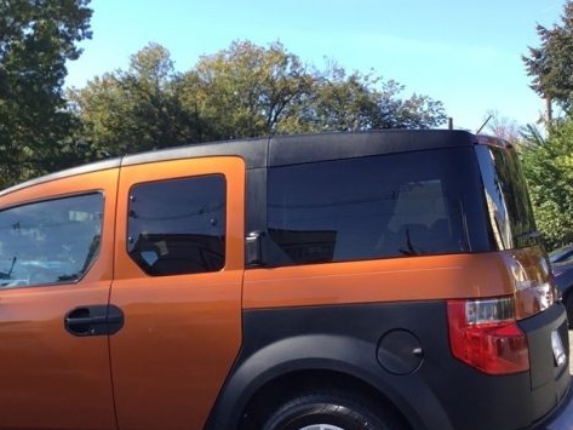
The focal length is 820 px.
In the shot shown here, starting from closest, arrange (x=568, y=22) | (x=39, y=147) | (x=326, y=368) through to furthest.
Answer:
(x=326, y=368), (x=39, y=147), (x=568, y=22)

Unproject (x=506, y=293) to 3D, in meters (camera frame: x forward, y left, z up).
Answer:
(3.69, -0.96, -0.35)

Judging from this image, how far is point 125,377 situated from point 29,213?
119cm

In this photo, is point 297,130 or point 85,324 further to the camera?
point 297,130

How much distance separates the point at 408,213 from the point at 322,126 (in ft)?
133

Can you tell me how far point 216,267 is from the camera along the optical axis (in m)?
4.04

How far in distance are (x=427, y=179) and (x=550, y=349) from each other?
1.02 m

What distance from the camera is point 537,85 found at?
132ft

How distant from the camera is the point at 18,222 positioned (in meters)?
4.62

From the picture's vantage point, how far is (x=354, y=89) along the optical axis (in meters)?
43.7

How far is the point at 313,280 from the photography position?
385cm

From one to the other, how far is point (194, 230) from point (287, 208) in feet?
1.64

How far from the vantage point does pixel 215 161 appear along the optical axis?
4.20 metres

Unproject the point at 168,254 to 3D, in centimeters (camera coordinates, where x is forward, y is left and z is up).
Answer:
(417, 60, -20)

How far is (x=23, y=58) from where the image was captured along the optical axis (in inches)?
1034

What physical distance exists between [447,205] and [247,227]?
3.11 feet

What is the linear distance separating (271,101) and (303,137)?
3929 centimetres

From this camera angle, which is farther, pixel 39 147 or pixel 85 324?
pixel 39 147

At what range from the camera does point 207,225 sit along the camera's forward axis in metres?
4.13

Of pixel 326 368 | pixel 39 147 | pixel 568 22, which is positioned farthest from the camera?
pixel 568 22

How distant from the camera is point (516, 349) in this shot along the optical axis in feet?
12.1

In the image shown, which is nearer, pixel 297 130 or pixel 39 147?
pixel 39 147

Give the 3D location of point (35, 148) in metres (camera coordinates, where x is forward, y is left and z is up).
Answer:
(27.06, 8.39, 2.24)
